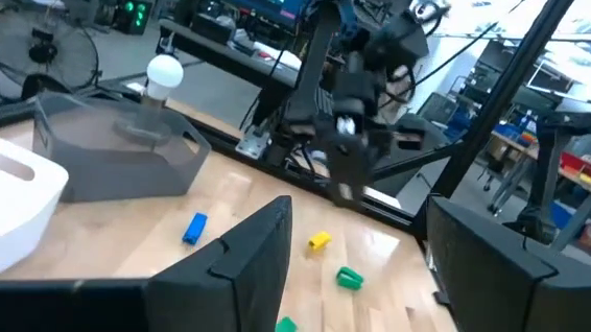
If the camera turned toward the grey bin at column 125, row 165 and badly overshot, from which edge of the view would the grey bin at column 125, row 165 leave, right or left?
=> right
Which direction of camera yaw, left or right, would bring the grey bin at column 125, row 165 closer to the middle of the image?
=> left
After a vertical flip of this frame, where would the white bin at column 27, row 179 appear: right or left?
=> left
